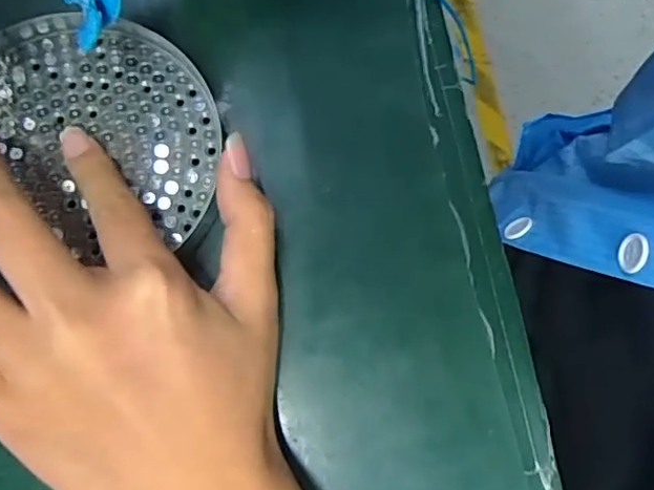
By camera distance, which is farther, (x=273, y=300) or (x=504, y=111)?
(x=504, y=111)

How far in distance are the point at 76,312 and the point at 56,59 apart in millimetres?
126

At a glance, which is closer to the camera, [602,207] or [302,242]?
[302,242]

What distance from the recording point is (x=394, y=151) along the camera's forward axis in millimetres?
255

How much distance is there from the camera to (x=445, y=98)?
0.259m

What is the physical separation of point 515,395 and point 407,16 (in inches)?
6.73

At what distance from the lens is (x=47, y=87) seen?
24.4cm

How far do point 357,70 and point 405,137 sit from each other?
0.131ft

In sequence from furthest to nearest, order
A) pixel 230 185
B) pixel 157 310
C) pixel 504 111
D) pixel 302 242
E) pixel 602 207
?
pixel 504 111, pixel 602 207, pixel 302 242, pixel 230 185, pixel 157 310

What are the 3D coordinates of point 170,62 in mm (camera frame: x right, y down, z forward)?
(-65, -76, 246)

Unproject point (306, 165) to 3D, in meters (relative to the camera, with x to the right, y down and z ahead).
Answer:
(-0.009, -0.034, 0.253)

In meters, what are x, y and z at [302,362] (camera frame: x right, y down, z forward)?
(-0.010, 0.048, 0.238)

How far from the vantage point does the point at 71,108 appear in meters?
0.243

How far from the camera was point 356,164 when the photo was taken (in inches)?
9.98

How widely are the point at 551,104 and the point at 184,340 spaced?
41.43 inches

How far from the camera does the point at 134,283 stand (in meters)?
0.183

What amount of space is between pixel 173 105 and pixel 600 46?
1.071 metres

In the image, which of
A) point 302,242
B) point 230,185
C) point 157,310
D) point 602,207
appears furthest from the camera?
point 602,207

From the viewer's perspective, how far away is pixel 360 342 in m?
0.240

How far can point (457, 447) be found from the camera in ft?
0.777

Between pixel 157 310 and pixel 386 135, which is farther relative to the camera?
pixel 386 135

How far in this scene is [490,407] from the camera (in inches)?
9.39

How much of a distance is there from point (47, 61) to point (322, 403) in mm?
181
